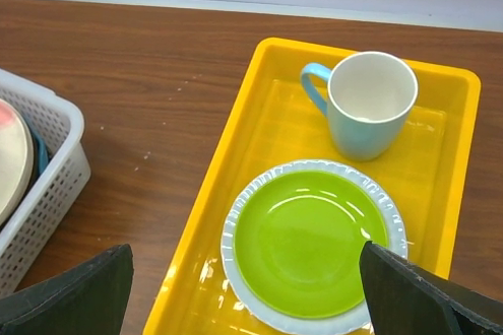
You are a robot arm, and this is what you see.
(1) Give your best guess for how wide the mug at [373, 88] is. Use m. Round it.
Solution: 0.09 m
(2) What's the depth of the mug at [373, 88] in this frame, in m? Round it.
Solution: 0.41 m
